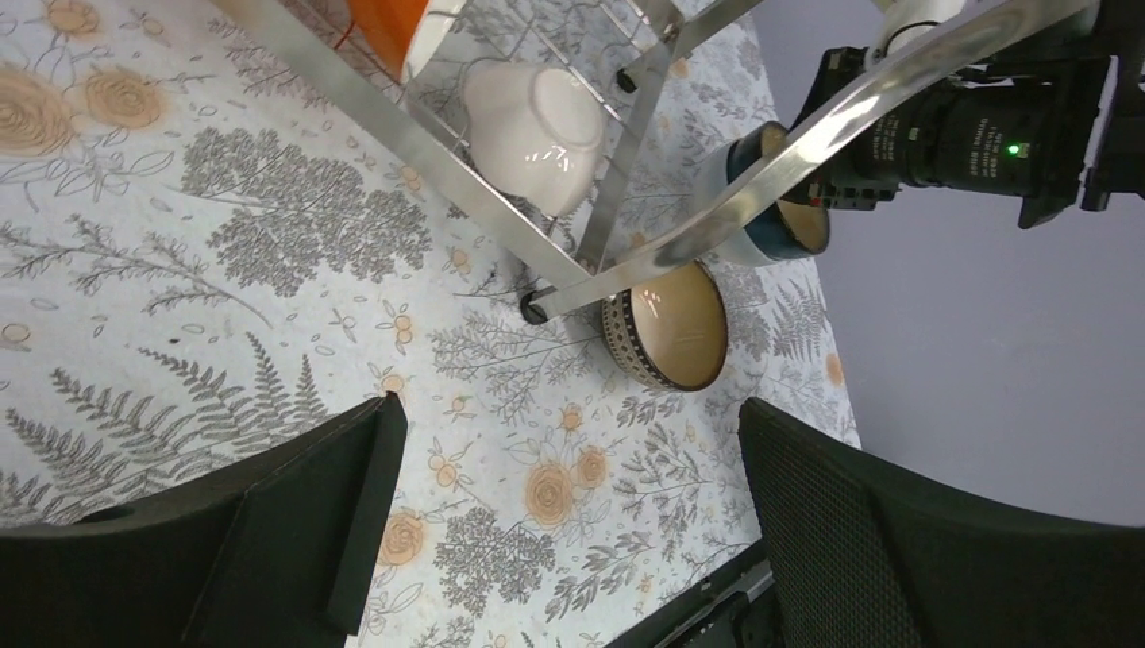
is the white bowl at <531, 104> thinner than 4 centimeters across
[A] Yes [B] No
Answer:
[B] No
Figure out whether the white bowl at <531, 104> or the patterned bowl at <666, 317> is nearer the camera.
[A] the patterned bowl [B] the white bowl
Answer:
[B] the white bowl
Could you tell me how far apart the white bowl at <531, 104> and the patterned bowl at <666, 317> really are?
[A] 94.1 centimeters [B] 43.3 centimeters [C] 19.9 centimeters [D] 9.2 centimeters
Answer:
[C] 19.9 centimeters
